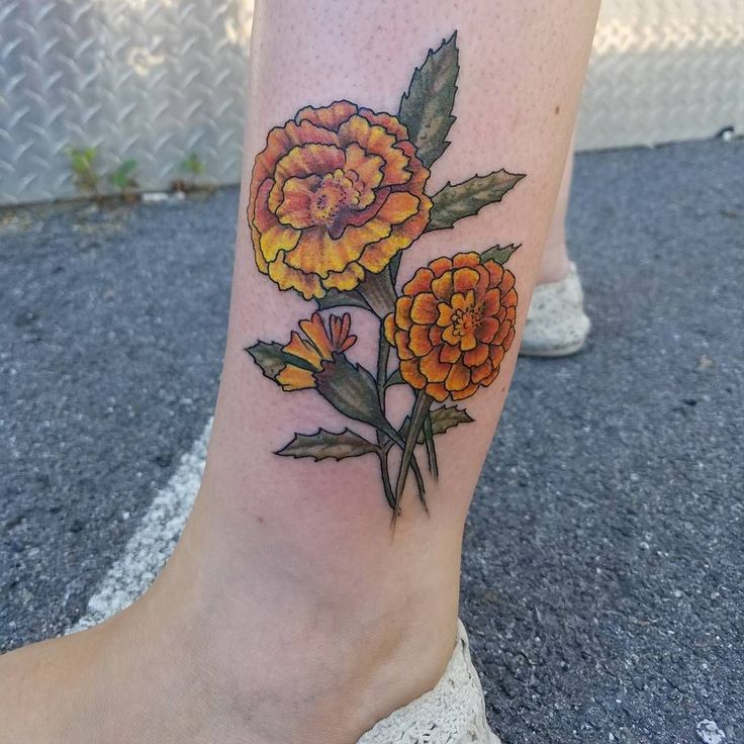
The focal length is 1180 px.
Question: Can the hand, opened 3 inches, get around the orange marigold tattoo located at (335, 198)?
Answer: yep

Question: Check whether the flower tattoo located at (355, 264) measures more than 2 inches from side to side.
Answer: yep

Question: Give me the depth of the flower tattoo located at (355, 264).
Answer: Somewhere near 14.2 inches.

